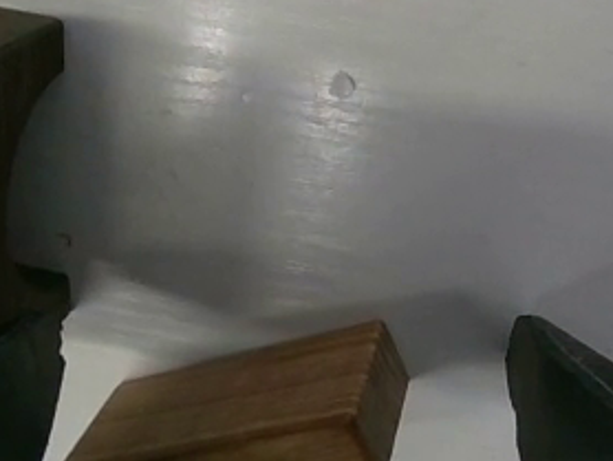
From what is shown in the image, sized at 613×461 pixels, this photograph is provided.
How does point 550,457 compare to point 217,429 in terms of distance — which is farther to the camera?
point 217,429

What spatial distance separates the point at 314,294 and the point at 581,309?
0.046 meters

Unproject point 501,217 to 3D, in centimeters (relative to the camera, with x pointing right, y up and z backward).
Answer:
(3.2, 0.2, -14.1)

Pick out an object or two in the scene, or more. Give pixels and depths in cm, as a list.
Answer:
- reddish-brown flat block (230, 426): 14.2 cm

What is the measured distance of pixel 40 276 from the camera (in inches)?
6.47

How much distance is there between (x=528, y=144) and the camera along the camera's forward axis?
5.30 inches

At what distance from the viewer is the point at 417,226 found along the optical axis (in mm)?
145

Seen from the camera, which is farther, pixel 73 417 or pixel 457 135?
pixel 73 417

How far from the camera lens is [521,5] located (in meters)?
0.126

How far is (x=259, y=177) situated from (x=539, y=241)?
4.8cm

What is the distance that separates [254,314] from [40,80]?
5.6cm

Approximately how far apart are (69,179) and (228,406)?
0.166 feet

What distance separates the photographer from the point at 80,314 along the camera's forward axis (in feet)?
0.564

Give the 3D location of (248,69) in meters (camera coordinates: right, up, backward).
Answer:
(-0.009, 0.026, -0.141)

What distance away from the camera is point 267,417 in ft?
0.461

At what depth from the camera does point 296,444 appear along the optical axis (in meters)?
0.135

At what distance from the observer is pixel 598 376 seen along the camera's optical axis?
111mm
